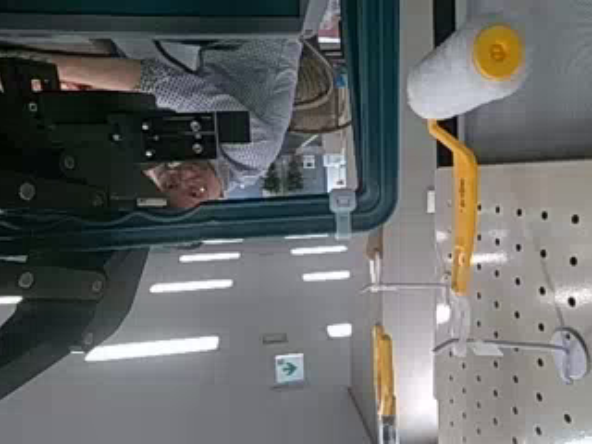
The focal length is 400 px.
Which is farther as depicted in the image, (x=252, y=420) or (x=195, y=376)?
(x=195, y=376)

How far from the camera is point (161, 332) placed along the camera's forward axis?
329.3 cm

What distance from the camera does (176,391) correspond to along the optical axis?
2.854 m

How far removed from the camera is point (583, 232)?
0.818 ft

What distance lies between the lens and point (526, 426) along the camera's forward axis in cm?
31.8

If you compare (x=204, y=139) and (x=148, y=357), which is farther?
(x=148, y=357)

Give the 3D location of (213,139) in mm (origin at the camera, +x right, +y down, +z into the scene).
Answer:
(-45, -46, 228)

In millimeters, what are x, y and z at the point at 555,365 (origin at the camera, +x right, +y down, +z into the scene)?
(192, 106, 279)

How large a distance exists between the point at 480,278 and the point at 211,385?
9.417 feet

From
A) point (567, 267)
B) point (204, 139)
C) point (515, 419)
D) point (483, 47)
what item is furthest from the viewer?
point (515, 419)

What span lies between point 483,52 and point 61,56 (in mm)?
872

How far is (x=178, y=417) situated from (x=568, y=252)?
2896 mm

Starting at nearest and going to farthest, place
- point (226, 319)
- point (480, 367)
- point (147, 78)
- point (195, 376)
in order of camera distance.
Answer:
point (480, 367), point (147, 78), point (195, 376), point (226, 319)

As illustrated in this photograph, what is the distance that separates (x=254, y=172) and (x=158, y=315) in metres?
2.613

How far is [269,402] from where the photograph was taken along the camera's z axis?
9.104 ft

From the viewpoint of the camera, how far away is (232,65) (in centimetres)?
116.4

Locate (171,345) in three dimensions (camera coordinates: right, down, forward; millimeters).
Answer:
(-961, 956, 3175)

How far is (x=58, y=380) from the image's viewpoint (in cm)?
294.6

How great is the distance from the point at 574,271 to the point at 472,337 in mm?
162

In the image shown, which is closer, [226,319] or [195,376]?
[195,376]

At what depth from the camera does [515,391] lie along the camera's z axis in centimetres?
32.9

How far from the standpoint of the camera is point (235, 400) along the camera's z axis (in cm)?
279.1

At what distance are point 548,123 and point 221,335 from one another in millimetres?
3190
